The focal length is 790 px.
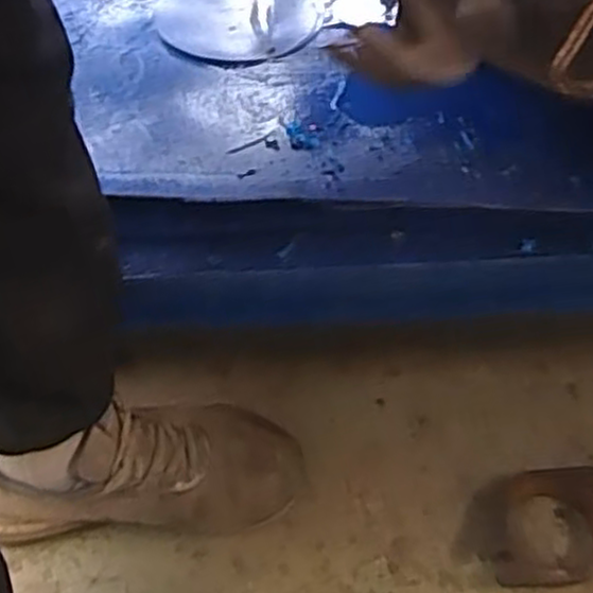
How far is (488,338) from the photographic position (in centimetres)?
79.0

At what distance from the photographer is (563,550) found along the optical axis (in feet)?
2.156

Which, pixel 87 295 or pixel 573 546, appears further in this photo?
pixel 573 546

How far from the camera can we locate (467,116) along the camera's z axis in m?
0.649

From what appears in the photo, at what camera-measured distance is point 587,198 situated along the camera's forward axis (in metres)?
0.581

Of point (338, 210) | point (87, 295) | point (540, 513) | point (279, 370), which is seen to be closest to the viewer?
point (87, 295)

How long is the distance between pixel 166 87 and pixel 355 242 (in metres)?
0.245

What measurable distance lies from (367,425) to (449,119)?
29.0 cm

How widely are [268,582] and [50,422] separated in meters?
0.232

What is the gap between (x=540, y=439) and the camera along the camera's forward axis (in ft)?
2.363

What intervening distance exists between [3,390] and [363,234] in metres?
0.281

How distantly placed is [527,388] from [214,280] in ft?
1.110

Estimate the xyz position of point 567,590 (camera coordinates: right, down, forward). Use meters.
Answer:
(0.217, 0.235, 0.635)

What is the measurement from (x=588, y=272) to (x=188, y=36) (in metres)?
0.430

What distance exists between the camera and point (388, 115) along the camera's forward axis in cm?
67.8

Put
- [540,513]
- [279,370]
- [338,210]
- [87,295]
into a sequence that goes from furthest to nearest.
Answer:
1. [279,370]
2. [540,513]
3. [338,210]
4. [87,295]

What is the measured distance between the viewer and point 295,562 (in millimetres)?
667

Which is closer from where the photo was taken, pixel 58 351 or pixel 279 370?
pixel 58 351

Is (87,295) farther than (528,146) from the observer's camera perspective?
No

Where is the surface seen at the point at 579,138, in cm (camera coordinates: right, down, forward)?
(22.6, -12.6, 62.5)

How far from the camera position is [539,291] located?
0.592 meters

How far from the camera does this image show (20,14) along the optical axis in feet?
1.220

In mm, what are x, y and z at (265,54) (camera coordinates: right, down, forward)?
(-29, -226, 733)
